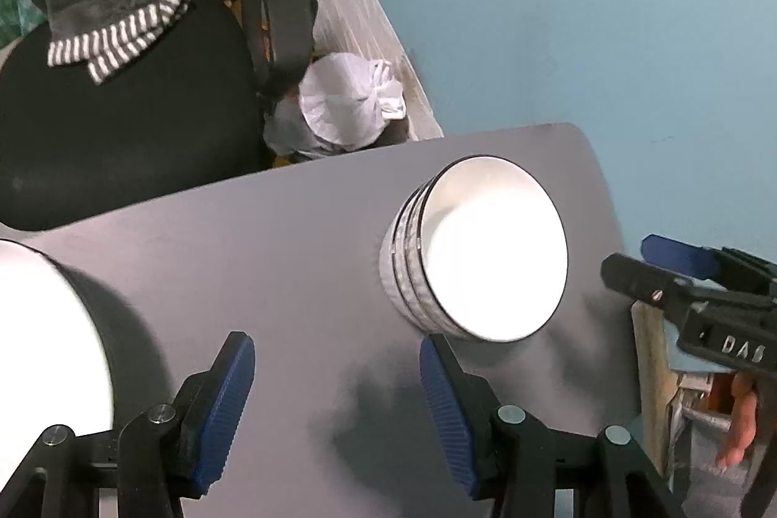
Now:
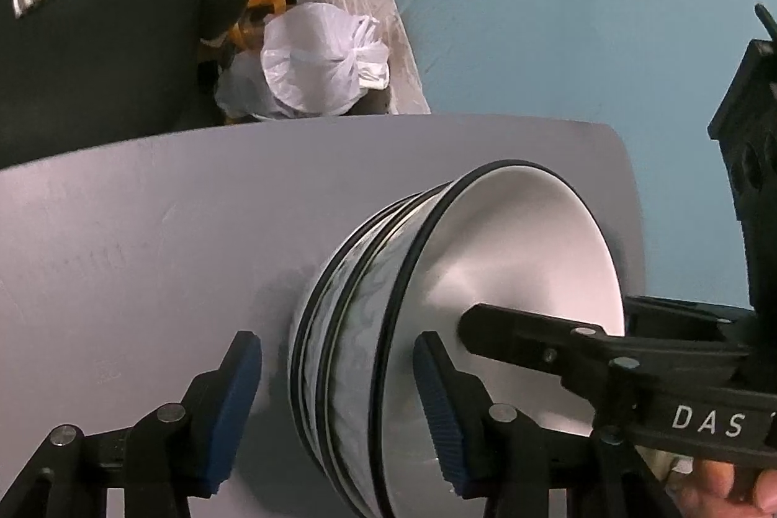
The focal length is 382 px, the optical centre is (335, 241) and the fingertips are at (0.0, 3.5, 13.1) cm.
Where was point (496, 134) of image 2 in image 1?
[484, 142]
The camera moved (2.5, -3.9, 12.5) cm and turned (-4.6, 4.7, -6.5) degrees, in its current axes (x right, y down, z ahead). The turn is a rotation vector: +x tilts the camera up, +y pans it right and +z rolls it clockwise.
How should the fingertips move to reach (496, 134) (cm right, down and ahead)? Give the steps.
Same point in image 1: (484, 142)
Lens distortion: too large to triangulate
Depth by eye ≈ 19.8 cm
Right of the camera ≈ 9.2 cm
Down from the camera ≈ -6.1 cm
From the fingertips = (right, down, depth) − fingertips = (9.2, -6.1, 19.8) − (0.0, 3.5, 13.1) = (9.2, -9.6, 6.7) cm
Is that point where the fingertips would close? no
